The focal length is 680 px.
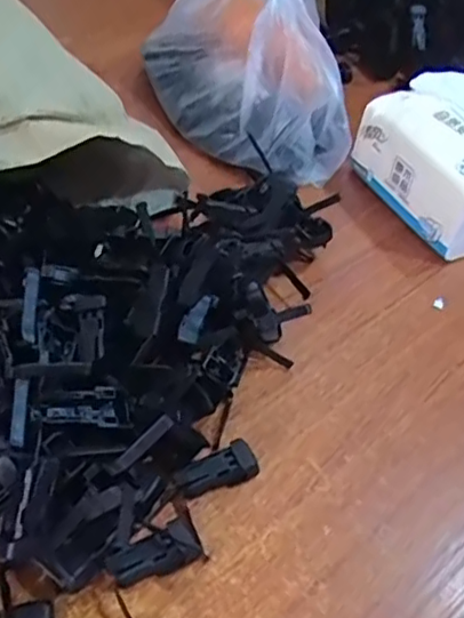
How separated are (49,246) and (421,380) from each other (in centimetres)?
25.6

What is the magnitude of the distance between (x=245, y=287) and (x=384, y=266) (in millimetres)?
134

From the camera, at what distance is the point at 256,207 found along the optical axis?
503 millimetres

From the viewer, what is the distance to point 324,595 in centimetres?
35.3

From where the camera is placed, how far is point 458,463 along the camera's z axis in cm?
41.2

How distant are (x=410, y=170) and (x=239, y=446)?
265mm

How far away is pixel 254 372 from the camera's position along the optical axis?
444 millimetres

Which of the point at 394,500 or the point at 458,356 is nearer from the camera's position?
the point at 394,500

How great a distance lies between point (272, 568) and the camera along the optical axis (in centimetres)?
36.1

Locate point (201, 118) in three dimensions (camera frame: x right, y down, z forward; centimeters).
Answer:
(-2.7, -16.9, 59.8)

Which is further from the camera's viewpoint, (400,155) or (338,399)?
(400,155)

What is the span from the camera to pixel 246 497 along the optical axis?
0.386 m

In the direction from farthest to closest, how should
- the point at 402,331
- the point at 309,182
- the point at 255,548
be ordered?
1. the point at 309,182
2. the point at 402,331
3. the point at 255,548

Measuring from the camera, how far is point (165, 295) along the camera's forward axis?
1.285 ft

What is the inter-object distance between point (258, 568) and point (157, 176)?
302 millimetres

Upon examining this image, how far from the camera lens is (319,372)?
447 mm

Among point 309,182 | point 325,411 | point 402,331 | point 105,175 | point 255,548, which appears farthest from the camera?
point 309,182

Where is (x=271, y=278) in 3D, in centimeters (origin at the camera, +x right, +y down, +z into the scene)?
(2.9, -2.3, 50.2)

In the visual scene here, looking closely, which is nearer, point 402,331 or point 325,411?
point 325,411

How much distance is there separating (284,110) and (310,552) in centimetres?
34.0

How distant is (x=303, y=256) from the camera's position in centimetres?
51.3

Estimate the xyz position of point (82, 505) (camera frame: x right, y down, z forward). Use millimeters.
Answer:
(-74, 97, 340)

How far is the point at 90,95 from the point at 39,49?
4.8cm
